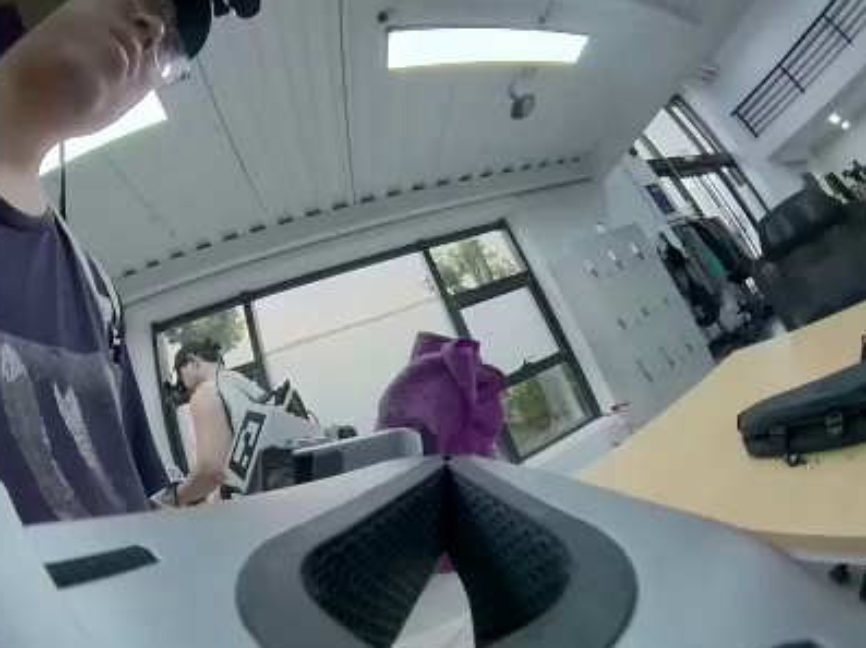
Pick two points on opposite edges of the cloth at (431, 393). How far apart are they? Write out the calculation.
Actual size ≈ 6.8 cm
Edge pixels: (389, 387), (501, 404)
Apparent size = √((501 - 389)² + (404 - 387)²) = 113 px
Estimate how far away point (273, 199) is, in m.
2.29
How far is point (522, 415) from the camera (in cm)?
280.3
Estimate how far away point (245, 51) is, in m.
1.24
